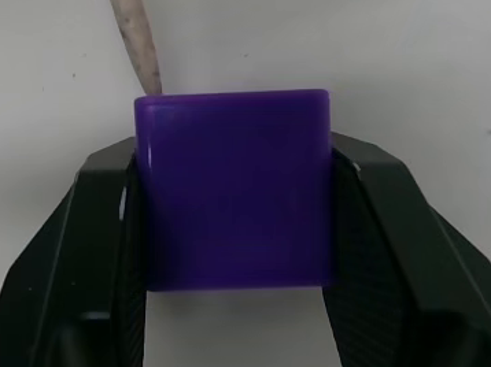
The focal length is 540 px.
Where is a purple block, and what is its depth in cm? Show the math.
Location: (233, 166)
Endpoints: (231, 93), (238, 287)
Size in the image = √((238 − 231)² + (287 − 93)²) = 194 px
True size ≈ 2.9 cm
Distance = focal length × true size / size in the image = 540 × 2.9 / 194 = 8.1 cm
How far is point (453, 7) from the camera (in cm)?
11.1
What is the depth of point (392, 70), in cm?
10.8
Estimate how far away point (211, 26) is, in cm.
11.0
